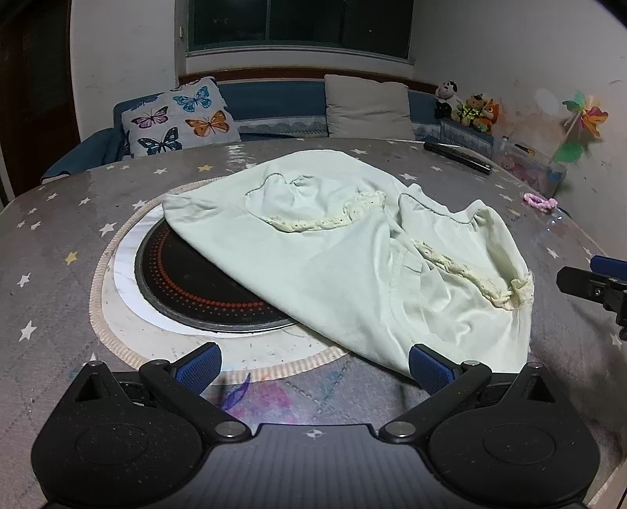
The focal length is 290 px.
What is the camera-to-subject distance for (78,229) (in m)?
0.29

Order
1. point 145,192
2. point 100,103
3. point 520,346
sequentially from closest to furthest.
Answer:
point 520,346
point 145,192
point 100,103

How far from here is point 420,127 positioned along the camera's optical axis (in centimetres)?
186.7

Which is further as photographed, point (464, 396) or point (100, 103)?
point (100, 103)

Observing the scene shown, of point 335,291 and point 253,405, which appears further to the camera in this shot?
point 335,291

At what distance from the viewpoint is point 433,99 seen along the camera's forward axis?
178.6cm

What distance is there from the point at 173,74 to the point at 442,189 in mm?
1908

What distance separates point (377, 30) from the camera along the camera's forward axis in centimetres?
200.4

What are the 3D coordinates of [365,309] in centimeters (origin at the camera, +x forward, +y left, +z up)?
(19.7, -3.3, -2.4)

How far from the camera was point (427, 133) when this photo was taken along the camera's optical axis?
1.90m

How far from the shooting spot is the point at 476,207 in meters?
0.31

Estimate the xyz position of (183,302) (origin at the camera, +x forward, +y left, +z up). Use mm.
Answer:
(216, 106, -22)

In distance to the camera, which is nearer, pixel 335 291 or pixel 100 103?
pixel 335 291

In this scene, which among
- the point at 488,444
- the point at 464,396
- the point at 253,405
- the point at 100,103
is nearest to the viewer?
the point at 488,444

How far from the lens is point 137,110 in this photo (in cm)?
122.7

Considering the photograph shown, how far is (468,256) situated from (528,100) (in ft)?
6.04

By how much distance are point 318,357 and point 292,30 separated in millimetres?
2782

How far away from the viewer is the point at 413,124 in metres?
1.84

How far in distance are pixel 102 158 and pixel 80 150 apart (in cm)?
17.6

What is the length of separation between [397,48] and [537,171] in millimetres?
2007

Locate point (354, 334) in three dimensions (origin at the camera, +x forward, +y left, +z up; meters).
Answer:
(0.189, -0.024, -0.039)

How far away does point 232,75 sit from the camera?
1.72 metres

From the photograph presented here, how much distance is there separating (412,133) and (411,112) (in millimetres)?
229
